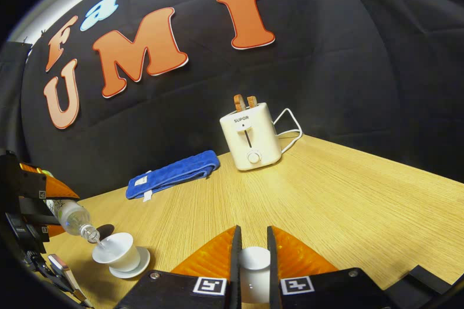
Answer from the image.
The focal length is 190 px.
Question: The spot occupied by the white lid at (254, 273) is where the toaster at (251, 135) needs to end up; what move in the camera's left/right, up/down and forward/back directions gets it there? I need it in centimeters.
Answer: 0.1 centimeters to the right, 10.8 centimeters down, 36.2 centimeters back

Question: Hey, can you tell me if the toaster is narrower than 5.7 centimeters? (Y/N)
Answer: N

